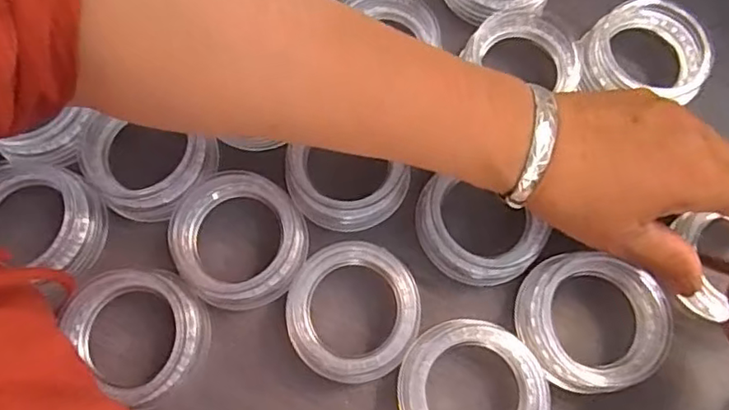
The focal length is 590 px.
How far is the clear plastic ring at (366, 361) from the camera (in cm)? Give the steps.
Edge pixels: (353, 241), (353, 385)
Real span ≈ 7.1 cm
Apparent span = 385 − 241 = 144 px
Distance from the camera = focal length × real span / apparent span = 590 × 7.1 / 144 = 29.1 cm
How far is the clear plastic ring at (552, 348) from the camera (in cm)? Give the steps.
Edge pixels: (514, 324), (672, 324)
Real span ≈ 7.8 cm
Apparent span = 672 − 514 = 158 px
Distance from the camera = focal length × real span / apparent span = 590 × 7.8 / 158 = 29.1 cm
